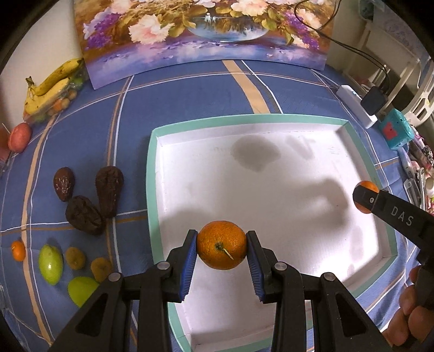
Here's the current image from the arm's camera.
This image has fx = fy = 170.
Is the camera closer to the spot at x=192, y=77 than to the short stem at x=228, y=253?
No
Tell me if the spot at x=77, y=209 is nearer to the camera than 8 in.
Yes
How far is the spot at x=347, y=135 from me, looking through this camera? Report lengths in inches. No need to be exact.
I'd say 8 in.
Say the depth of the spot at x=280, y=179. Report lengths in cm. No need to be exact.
Roughly 18 cm.
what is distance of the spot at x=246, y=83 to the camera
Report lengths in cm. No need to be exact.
24 cm.
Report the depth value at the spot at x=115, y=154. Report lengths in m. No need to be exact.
About 0.18 m.
